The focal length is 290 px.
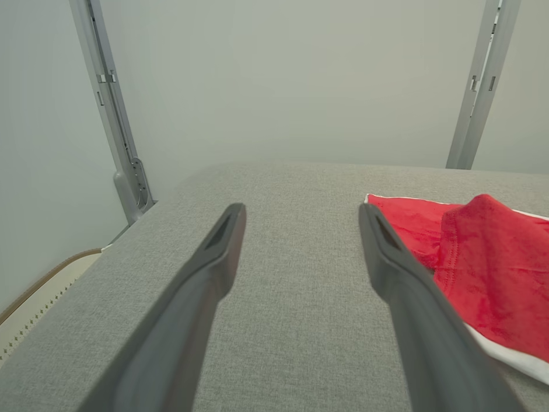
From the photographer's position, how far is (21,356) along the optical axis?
9.73 inches

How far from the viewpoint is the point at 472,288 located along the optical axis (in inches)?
9.10

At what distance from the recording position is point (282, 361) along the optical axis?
221 millimetres

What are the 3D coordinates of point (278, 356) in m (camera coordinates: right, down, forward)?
(0.004, 0.118, 0.225)

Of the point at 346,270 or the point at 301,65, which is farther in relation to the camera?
the point at 301,65

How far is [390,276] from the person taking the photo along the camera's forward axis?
79 millimetres

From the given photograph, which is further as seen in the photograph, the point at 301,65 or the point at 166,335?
the point at 301,65

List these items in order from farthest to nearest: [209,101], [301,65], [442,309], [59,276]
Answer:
[209,101], [301,65], [59,276], [442,309]

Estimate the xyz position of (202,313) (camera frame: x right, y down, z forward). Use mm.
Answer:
(-18, 27, 73)

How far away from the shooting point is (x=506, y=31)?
598 mm

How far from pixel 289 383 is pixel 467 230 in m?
0.202

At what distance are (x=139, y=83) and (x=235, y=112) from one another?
293 mm

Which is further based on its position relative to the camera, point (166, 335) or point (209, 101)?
point (209, 101)

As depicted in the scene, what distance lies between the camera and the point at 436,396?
0.054 metres

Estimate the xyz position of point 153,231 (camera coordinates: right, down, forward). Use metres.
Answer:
(-0.158, 0.033, 0.382)

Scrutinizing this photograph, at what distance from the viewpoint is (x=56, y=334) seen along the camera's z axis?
0.259m

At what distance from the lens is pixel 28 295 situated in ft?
1.867

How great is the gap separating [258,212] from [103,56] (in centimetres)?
70.1

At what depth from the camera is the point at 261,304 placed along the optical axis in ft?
0.860

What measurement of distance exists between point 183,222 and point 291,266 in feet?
0.567

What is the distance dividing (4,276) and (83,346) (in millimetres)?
439

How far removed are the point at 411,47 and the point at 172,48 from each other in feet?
2.028

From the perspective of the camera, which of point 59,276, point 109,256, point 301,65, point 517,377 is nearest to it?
point 517,377
